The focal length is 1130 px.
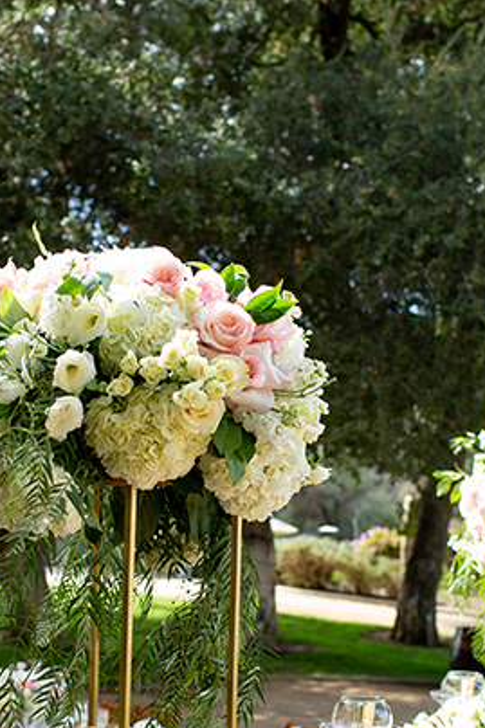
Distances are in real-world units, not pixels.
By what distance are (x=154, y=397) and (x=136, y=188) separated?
29.8 feet

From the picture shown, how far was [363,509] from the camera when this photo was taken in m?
38.2

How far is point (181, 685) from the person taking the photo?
189 cm

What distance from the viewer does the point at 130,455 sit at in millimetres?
1606

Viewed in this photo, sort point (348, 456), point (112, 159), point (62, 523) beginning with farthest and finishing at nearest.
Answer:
point (348, 456) → point (112, 159) → point (62, 523)

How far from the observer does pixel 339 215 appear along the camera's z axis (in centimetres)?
1044

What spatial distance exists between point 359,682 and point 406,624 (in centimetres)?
414

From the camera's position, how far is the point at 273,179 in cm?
1067

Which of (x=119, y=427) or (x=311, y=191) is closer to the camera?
(x=119, y=427)

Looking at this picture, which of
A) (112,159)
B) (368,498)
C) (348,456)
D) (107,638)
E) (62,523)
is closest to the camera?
(62,523)

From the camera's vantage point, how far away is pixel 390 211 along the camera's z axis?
10.4 m

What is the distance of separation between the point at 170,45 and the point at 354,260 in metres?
3.66

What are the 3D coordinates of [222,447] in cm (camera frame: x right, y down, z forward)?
(-3, 13, 169)

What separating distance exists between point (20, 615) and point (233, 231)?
30.0 feet

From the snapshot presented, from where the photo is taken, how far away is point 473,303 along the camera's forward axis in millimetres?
10414

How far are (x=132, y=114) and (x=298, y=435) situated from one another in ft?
29.9

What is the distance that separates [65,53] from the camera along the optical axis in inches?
420

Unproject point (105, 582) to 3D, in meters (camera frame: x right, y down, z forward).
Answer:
(-0.21, 0.34, 1.74)

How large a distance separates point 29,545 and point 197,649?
1.68 ft

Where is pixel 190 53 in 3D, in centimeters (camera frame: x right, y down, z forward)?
(-59, -346, 1305)

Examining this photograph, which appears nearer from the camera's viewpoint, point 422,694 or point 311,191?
point 311,191

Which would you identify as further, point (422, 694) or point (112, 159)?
point (422, 694)

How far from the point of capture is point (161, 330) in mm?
1648
